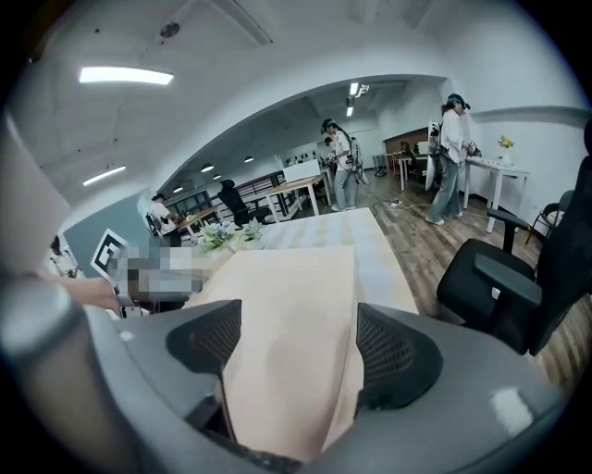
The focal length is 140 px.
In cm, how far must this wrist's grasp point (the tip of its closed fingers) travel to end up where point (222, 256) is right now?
42.4

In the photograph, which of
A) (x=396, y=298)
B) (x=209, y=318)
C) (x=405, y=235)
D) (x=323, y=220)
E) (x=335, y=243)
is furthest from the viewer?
(x=405, y=235)

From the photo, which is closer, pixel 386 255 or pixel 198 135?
pixel 386 255

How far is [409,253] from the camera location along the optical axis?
114.5 cm

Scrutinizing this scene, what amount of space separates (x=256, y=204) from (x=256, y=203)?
0.74 inches

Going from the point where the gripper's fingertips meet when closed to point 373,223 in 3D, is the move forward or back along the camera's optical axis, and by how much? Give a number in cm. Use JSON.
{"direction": "forward", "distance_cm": 24.9}

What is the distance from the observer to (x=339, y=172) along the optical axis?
2.142 meters

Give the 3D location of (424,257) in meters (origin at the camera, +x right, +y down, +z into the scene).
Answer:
(1.153, 0.209, 1.027)

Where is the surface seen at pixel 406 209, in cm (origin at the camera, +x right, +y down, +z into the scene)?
(169.1, -40.1, 186.4)

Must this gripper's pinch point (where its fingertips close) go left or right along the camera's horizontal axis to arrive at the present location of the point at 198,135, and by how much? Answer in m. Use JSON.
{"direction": "left", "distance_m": 2.198}

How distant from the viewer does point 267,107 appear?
1.850 metres

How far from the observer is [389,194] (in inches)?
102.69

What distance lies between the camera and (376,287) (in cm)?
18.7

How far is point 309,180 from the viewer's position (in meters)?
1.842

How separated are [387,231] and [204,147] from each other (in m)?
3.872

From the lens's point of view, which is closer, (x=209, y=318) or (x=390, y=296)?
(x=209, y=318)

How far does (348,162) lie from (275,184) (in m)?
1.383

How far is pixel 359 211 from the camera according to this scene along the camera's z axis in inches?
17.53

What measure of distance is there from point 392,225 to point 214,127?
362.3 cm

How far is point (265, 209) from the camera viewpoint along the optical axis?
7.890 feet

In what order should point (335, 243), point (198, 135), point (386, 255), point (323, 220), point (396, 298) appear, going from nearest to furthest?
point (396, 298), point (386, 255), point (335, 243), point (323, 220), point (198, 135)

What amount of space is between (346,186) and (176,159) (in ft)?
14.048

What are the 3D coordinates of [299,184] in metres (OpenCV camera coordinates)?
(0.006, -0.698, 1.868)

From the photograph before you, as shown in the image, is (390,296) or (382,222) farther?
(382,222)

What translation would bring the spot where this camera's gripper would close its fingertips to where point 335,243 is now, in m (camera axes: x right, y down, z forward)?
(0.093, -0.032, 0.218)

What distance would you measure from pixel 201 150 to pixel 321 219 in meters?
3.657

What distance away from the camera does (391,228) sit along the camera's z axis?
5.222 ft
